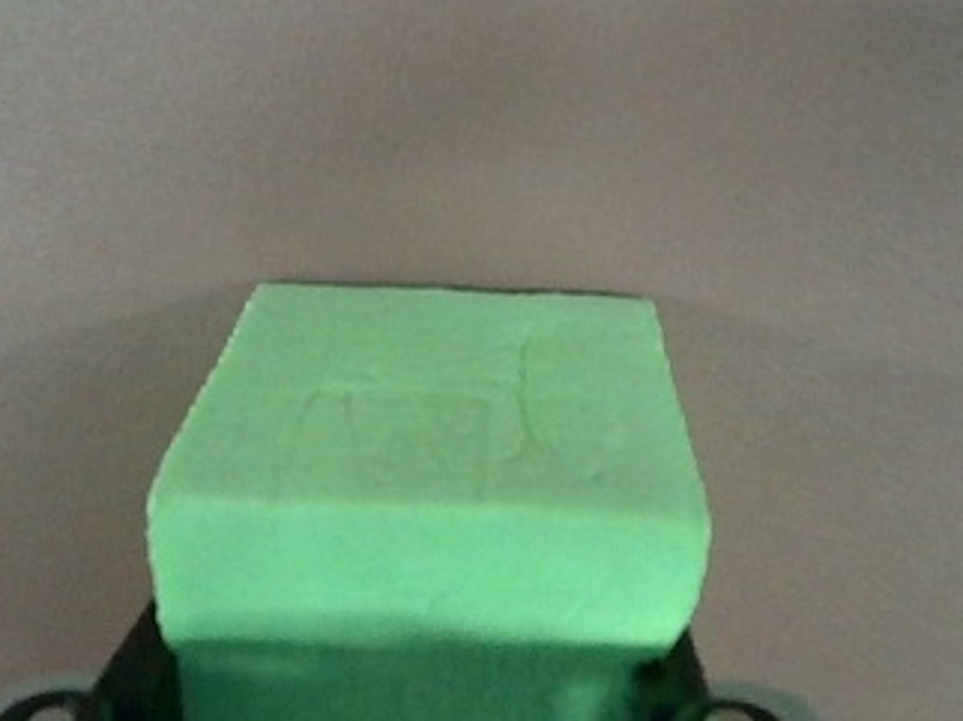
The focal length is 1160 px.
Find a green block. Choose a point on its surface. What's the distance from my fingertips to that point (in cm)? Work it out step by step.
Where the fingertips would meet: at (421, 657), depth ≈ 16.4 cm
Green block: at (429, 534), depth ≈ 12.0 cm
Ahead = object depth - fingertip depth = 12.0 - 16.4 = -4.4 cm
Right of the fingertips ≈ 0.4 cm
Down from the fingertips ≈ -3.0 cm
Total distance = sqrt(ahead^2 + right^2 + down^2) = sqrt((-4.4)^2 + 0.4^2 + (-3.0)^2) = 5.3 cm
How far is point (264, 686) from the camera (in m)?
0.13
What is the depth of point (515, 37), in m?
0.17
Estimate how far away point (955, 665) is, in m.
0.20
